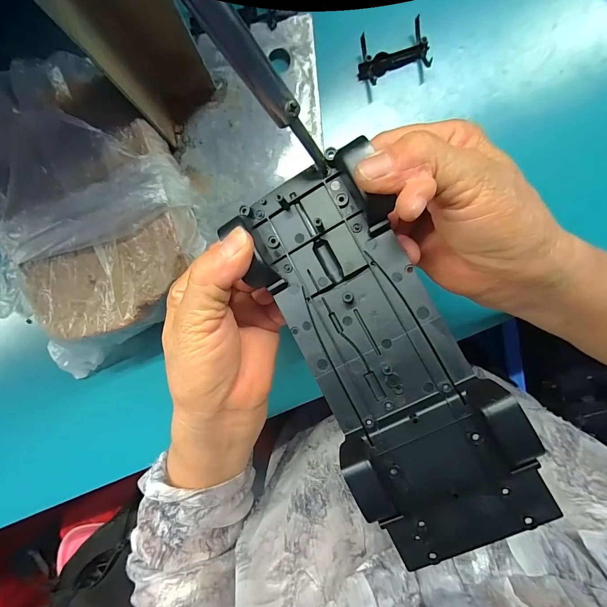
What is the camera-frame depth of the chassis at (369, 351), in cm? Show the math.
Edges: (284, 181), (492, 542)
Actual size parallel to the image plane ~ 19.6 cm
Apparent size = sqrt((492 - 284)**2 + (542 - 181)**2) = 417 px
Focal length ~ 340 px
Depth = focal length * actual size / apparent size = 340 * 19.6 / 417 = 16.0 cm
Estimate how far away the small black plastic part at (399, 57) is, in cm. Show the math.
Edges: (358, 65), (428, 42)
Actual size parallel to the image plane ~ 5.5 cm
Apparent size = sqrt((428 - 358)**2 + (65 - 42)**2) = 74 px
Depth = focal length * actual size / apparent size = 340 * 5.5 / 74 = 25.3 cm
